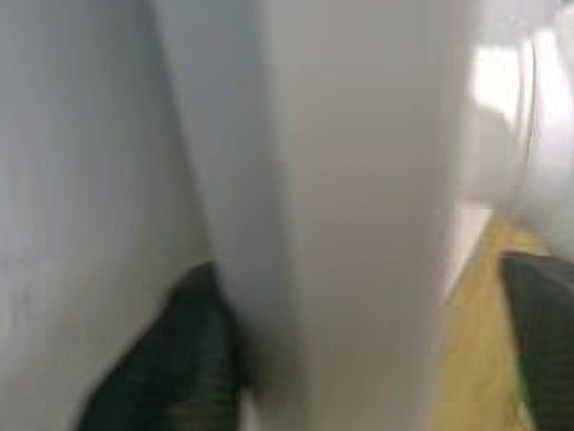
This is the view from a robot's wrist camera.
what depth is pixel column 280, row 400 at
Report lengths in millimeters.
86 mm
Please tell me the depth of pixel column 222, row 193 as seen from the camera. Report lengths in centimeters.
7.5 cm
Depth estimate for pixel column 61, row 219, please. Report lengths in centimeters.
8.2 cm
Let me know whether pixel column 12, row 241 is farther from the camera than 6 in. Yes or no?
No
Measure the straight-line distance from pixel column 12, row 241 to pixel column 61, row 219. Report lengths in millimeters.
7 mm
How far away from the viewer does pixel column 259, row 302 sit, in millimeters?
75 mm
